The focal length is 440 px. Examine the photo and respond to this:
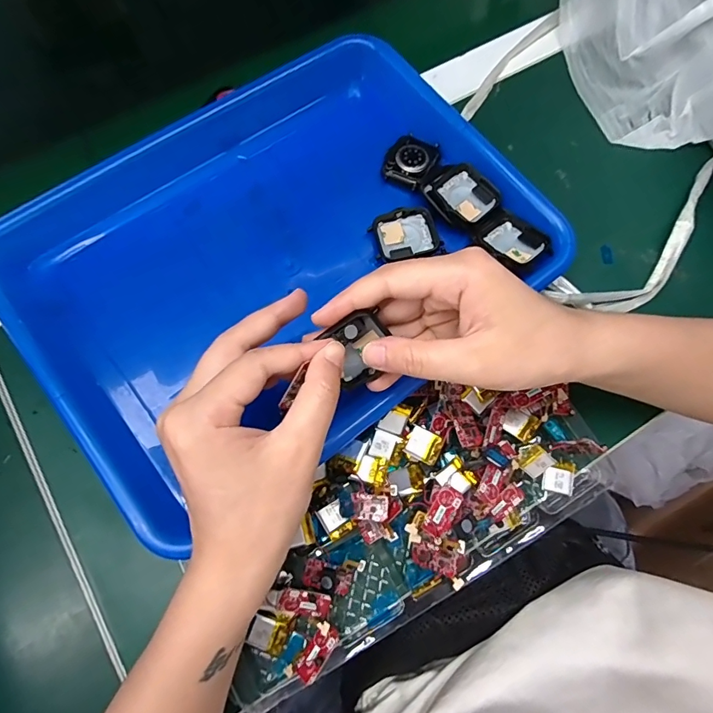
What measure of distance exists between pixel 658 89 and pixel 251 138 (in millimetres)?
326

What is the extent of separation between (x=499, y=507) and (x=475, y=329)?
0.117 m

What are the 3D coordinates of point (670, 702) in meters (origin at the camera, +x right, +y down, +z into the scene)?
(0.154, 0.170, 0.210)

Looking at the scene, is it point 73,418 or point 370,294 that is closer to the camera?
point 370,294

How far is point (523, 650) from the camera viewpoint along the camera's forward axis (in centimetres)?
28.6

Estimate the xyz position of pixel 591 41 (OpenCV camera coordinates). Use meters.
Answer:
(0.202, -0.269, 0.377)

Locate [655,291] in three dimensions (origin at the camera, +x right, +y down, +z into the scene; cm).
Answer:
(22.1, -4.7, 32.2)

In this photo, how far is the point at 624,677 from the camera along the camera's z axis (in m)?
0.236

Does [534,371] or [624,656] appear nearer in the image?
[534,371]

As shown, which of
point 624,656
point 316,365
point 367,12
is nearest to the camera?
point 316,365

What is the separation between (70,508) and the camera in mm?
287

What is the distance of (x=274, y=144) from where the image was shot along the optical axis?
34.1 centimetres

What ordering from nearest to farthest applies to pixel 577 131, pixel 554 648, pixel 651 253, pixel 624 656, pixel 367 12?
1. pixel 624 656
2. pixel 554 648
3. pixel 651 253
4. pixel 577 131
5. pixel 367 12

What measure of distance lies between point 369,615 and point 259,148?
1.099ft

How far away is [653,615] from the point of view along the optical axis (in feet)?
0.816

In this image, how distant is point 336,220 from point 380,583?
245mm

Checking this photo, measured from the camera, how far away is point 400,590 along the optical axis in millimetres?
265

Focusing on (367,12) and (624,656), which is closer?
(624,656)

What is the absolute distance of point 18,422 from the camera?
0.958 ft

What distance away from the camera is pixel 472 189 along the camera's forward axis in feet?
1.045

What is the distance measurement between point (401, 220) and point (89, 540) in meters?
0.299

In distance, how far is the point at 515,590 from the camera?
34.7cm

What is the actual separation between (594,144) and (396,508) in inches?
13.21
